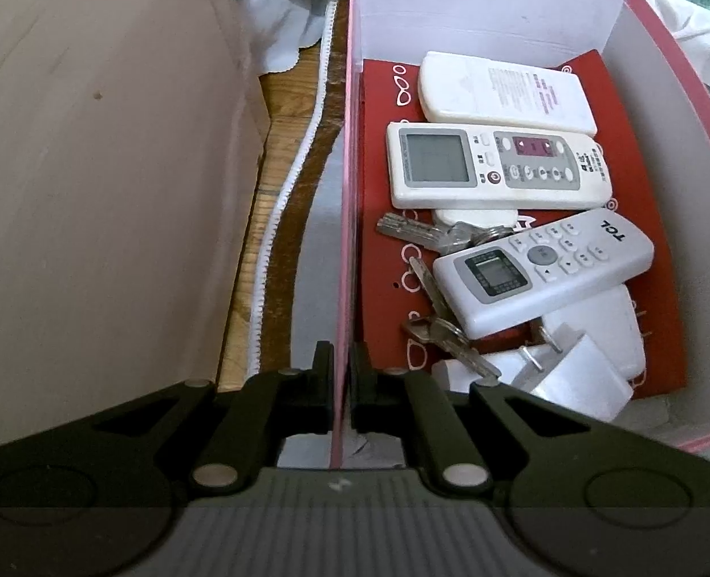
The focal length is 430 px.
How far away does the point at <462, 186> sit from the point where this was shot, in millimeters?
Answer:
Roughly 221 millimeters
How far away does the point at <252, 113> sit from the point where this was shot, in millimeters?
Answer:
Roughly 249 millimeters
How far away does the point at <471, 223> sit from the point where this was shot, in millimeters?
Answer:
Roughly 234 millimeters
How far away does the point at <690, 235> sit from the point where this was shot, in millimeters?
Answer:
Roughly 189 millimeters
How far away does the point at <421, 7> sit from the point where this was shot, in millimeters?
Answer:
Roughly 246 millimeters
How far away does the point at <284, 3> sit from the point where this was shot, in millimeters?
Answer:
Roughly 269 millimeters
